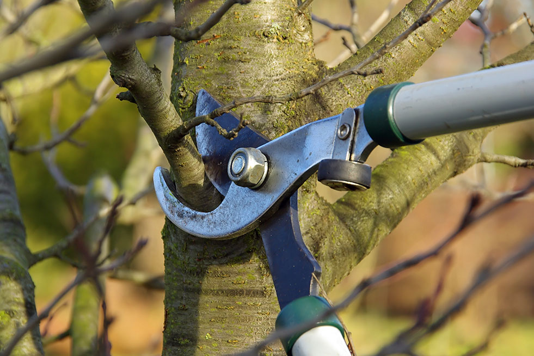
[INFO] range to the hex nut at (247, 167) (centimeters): 35.7
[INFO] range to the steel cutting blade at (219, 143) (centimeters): 39.4
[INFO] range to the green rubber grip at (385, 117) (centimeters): 31.2
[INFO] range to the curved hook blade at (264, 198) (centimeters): 36.3
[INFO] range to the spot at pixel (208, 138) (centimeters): 39.9
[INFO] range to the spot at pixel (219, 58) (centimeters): 40.9
